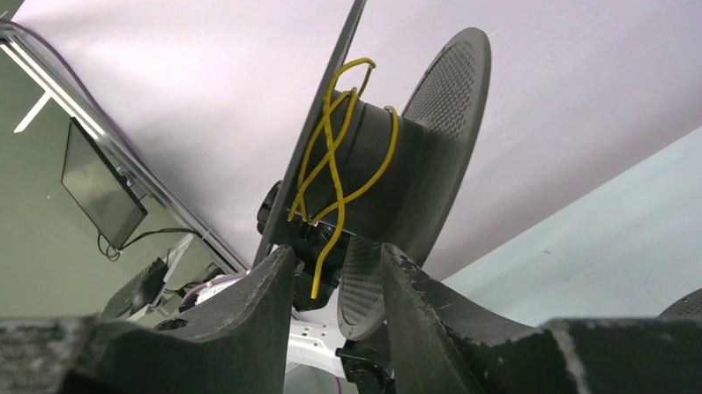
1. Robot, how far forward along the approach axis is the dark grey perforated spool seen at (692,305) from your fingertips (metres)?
The gripper's remaining advance to be level with the dark grey perforated spool seen at (692,305) is 0.071 metres.
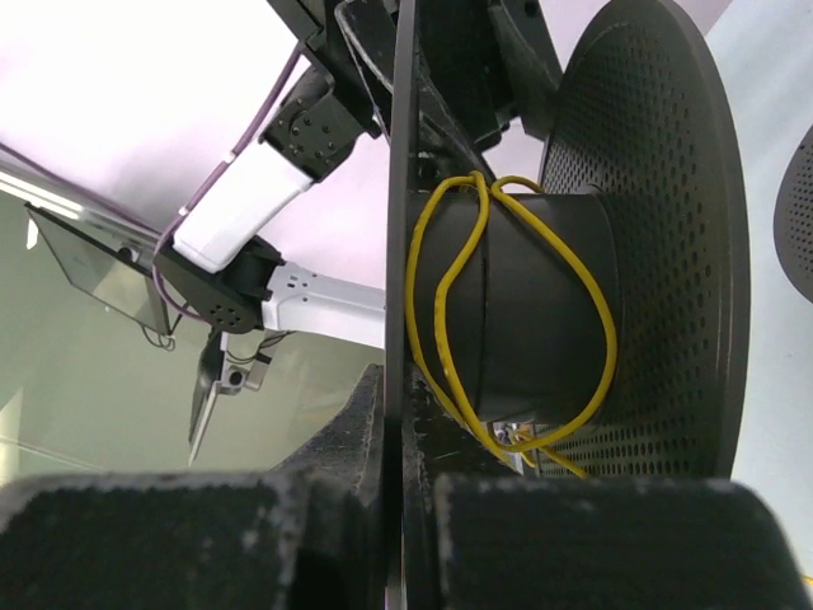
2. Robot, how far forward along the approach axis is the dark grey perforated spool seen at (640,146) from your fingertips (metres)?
The gripper's remaining advance to be level with the dark grey perforated spool seen at (640,146) is 0.056 metres.
